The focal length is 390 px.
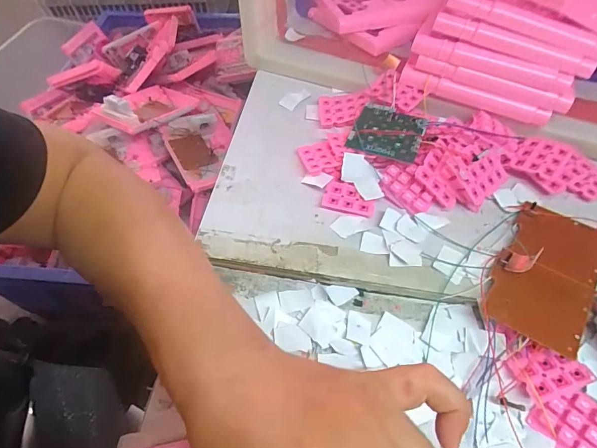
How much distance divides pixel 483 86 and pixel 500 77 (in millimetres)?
18

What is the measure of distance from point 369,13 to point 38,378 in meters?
0.53

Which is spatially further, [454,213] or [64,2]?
[64,2]

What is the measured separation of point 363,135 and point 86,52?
0.89m

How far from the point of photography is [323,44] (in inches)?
20.79

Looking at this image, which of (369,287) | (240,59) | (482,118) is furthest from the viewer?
(240,59)

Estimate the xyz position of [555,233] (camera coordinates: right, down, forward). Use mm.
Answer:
(236, 9, 366)

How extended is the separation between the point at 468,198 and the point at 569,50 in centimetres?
17.9

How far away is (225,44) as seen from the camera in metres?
0.92

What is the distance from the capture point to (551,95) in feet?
1.33

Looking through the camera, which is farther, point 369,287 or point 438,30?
point 438,30

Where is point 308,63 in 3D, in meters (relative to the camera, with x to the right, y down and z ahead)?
(0.013, -0.211, 0.510)

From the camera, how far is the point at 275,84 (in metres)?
0.51

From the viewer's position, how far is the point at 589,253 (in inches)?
13.83

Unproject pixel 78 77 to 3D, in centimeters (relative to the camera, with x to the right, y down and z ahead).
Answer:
(-50.5, -33.5, 88.0)

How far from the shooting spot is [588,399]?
0.30 metres

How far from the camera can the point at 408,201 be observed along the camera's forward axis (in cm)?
38.6

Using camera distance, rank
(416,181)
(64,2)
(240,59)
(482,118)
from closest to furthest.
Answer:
1. (416,181)
2. (482,118)
3. (240,59)
4. (64,2)

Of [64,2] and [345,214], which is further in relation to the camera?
[64,2]

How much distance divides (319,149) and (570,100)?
10.20 inches

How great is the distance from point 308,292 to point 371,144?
16.7cm

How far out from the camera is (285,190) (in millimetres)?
406

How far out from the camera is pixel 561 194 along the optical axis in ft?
1.31
